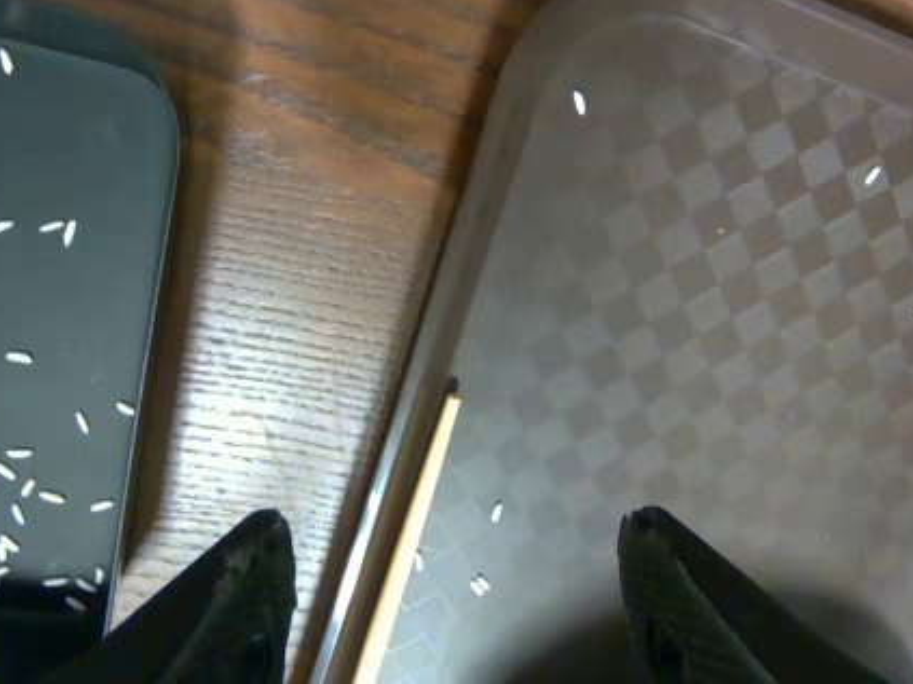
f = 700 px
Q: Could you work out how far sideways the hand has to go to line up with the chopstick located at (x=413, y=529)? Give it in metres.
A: left: 0.014 m
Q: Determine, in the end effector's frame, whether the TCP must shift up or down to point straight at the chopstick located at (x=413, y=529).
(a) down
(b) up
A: a
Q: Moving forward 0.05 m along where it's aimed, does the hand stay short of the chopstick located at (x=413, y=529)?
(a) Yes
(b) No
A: a
